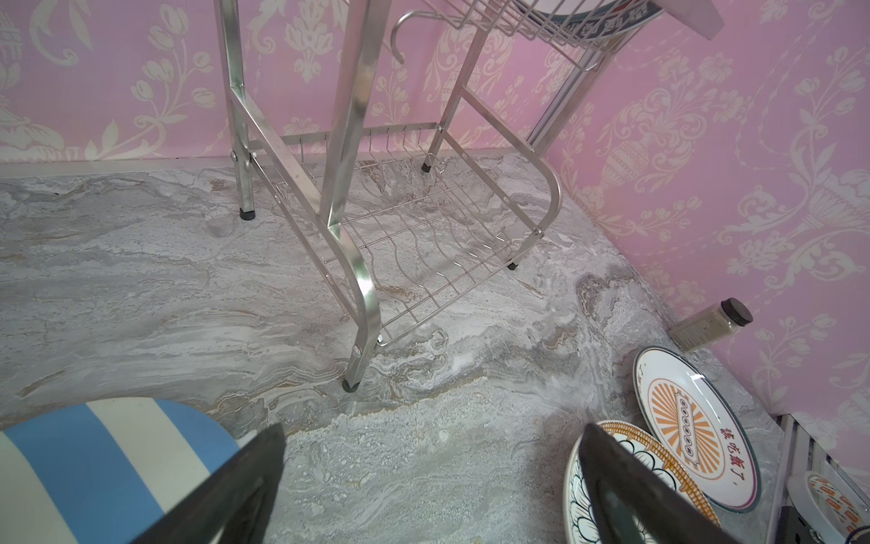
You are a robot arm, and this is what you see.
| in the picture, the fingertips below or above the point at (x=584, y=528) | above |
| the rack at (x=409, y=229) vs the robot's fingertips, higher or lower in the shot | higher |
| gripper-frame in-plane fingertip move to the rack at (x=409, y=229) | 28 millimeters left, 72 millimeters down |
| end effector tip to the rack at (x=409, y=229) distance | 382 millimeters |
